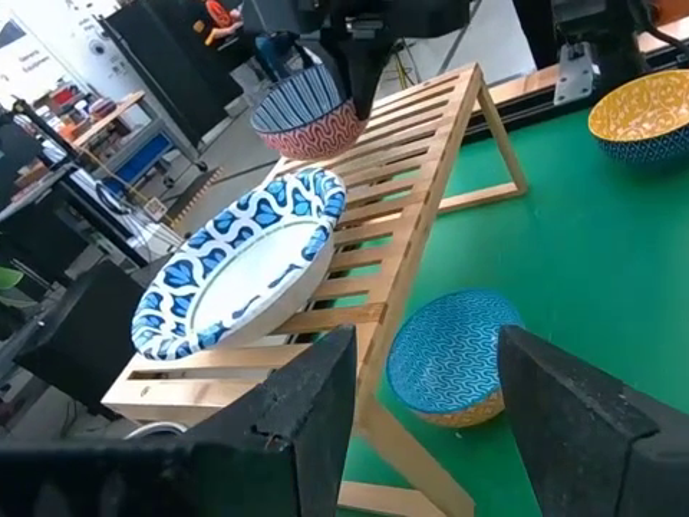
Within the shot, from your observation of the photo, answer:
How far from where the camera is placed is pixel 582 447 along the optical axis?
6.6cm

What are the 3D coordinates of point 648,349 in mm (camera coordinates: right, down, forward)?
(238, 71, 341)

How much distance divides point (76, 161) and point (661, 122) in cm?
328.5

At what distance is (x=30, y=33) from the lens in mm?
4390

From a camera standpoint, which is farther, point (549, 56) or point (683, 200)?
point (549, 56)

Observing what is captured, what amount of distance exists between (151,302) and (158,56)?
18.988 ft

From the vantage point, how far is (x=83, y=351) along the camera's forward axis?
2.185m

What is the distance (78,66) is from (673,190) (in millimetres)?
5404

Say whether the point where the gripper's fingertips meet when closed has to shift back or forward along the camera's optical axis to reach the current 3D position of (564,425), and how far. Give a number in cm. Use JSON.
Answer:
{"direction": "back", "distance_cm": 3.7}

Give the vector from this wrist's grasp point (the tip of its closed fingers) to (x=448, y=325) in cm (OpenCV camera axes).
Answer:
(7.7, 4.2, 31.7)

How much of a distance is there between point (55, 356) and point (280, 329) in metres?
2.216

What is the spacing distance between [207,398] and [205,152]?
18.217 feet

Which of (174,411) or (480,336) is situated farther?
(480,336)

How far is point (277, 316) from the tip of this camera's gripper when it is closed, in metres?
0.206

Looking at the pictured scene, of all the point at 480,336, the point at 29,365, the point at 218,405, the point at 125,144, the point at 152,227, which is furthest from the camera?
the point at 125,144

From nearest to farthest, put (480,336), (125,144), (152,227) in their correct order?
(480,336)
(152,227)
(125,144)

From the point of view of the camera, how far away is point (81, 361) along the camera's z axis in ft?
7.100

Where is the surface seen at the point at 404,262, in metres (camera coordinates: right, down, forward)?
(0.040, 0.002, 0.307)

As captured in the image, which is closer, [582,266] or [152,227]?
[582,266]

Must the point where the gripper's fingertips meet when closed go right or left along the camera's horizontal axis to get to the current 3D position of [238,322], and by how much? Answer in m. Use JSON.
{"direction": "left", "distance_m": 0.079}

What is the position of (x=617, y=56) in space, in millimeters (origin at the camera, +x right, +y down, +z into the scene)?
(353, -261, 567)

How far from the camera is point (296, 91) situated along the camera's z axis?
432mm

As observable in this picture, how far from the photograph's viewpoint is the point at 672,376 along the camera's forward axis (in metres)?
0.316

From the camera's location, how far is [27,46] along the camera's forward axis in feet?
14.291

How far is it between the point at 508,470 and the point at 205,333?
0.798 ft

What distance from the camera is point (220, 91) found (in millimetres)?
5792

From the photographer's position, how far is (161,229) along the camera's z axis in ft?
11.869
